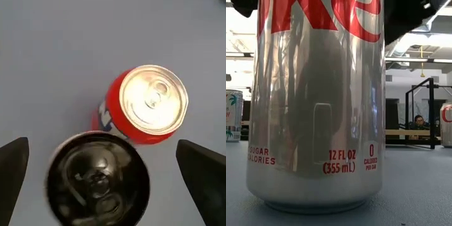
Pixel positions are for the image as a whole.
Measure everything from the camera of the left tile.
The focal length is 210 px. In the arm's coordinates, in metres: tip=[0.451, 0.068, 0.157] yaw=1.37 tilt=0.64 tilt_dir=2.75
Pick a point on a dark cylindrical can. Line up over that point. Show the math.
Dark cylindrical can: at (97, 178)
Spot straight below the gripper: (104, 149)
Error right in the picture ~ -0.004 m
Error up in the picture ~ -0.015 m
Picture right, in the arm's axes = (cos(yaw), sin(yaw)) = (cos(1.37), sin(1.37)) = (0.199, 0.980)
Picture up, in the arm's axes = (-sin(yaw), cos(yaw)) = (-0.980, 0.199)
Move = error right * picture right + error up * picture up = -0.004 * (0.199, 0.980) + (-0.015) * (-0.980, 0.199) = (0.014, -0.007) m
Goal = tip + move = (0.451, 0.068) + (0.014, -0.007) = (0.465, 0.061) m
Distance to move = sqrt(0.014**2 + (-0.007)**2) = 0.016 m
Already lined up (within 0.02 m)? 0.016 < 0.02, so yes
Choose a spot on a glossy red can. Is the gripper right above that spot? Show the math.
Glossy red can: at (146, 107)
Spot straight below the gripper: (104, 149)
Error right in the picture ~ 0.039 m
Error up in the picture ~ 0.034 m
Picture right, in the arm's axes = (cos(yaw), sin(yaw)) = (cos(1.37), sin(1.37)) = (0.199, 0.980)
Picture up, in the arm's axes = (-sin(yaw), cos(yaw)) = (-0.980, 0.199)
Move = error right * picture right + error up * picture up = 0.039 * (0.199, 0.980) + 0.034 * (-0.980, 0.199) = (-0.026, 0.045) m
Goal = tip + move = (0.451, 0.068) + (-0.026, 0.045) = (0.425, 0.113) m
Distance to move = sqrt((-0.026)**2 + 0.045**2) = 0.052 m
Lined up (within 0.02 m)? 0.052 >= 0.02, so no
